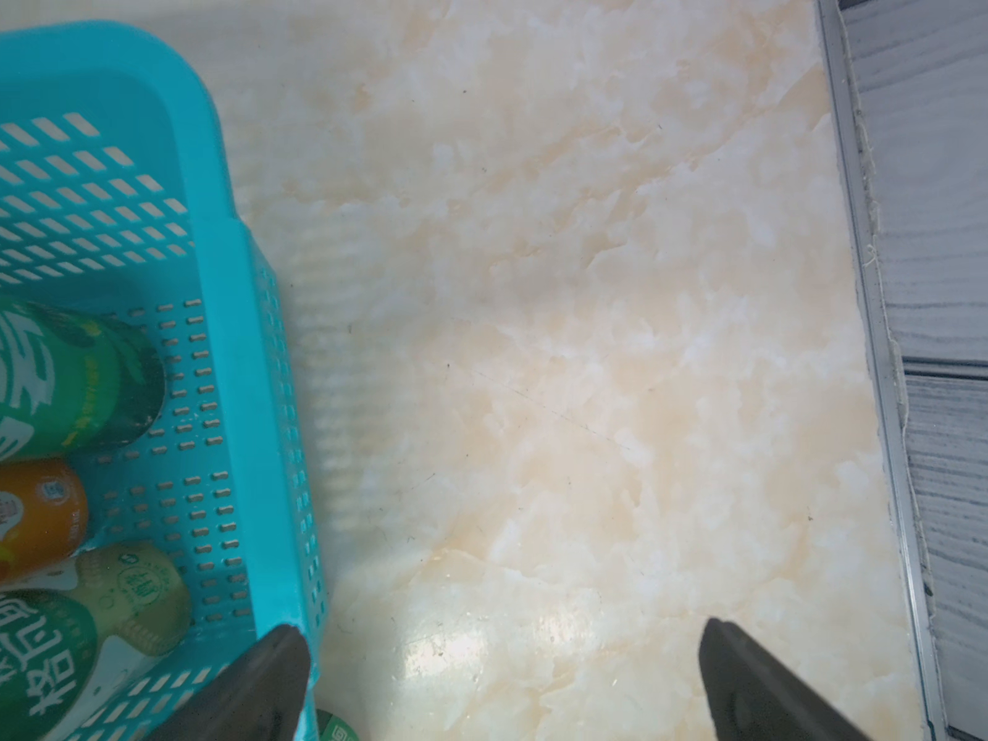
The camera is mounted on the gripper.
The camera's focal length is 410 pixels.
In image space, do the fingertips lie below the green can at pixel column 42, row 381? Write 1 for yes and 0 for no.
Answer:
1.
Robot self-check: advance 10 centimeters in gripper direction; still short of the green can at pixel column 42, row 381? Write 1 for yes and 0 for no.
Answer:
0
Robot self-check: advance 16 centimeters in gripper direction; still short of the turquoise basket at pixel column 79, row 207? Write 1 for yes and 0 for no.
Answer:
0
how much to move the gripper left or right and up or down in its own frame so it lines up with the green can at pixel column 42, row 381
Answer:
You'd move 17.9 centimeters to the left and 2.0 centimeters up.
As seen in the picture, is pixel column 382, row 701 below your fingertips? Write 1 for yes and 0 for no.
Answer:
1.
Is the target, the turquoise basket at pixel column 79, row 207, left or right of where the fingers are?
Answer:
left
